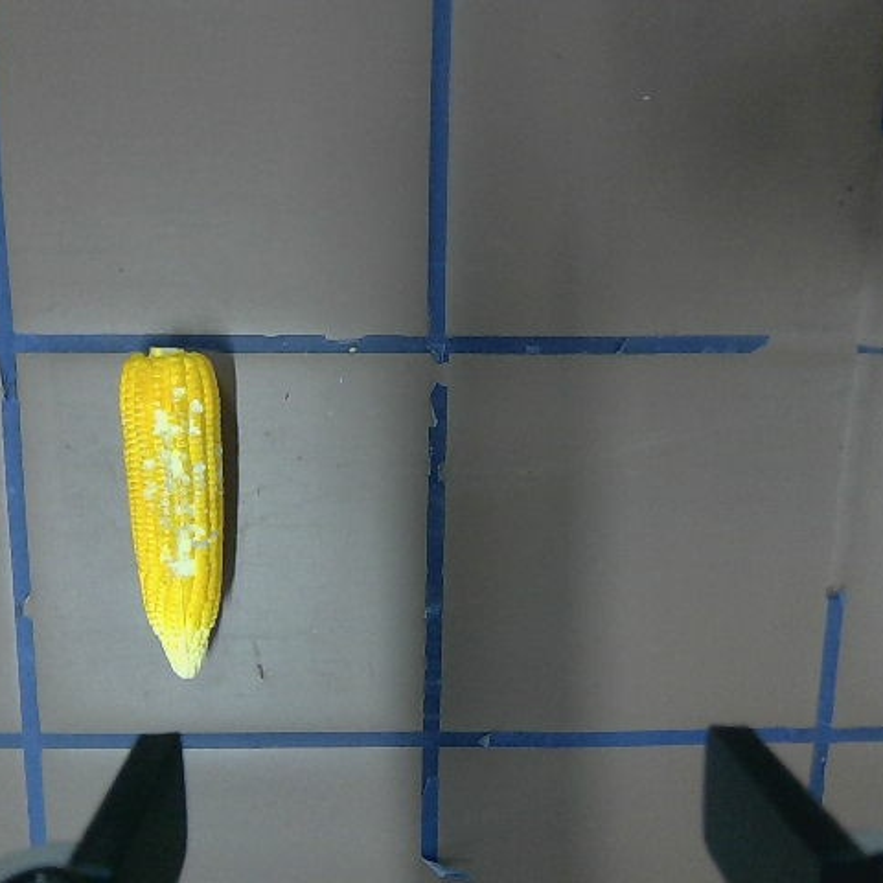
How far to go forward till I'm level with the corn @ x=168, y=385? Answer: I'd say 0.276 meters.
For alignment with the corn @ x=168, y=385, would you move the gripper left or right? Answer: Left, judging by the image.
